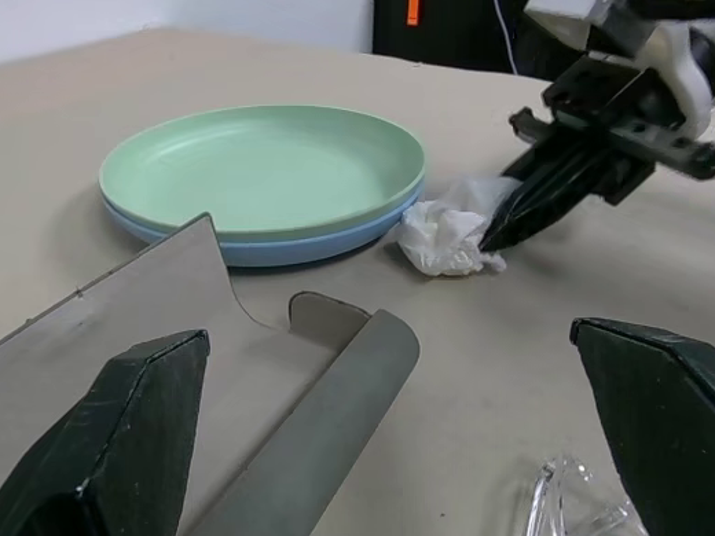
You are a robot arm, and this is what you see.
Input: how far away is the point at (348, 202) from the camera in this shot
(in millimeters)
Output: 318
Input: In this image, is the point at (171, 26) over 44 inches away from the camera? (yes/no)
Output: no
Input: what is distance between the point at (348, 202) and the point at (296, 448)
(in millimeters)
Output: 186
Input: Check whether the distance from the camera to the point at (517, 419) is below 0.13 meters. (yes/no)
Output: no
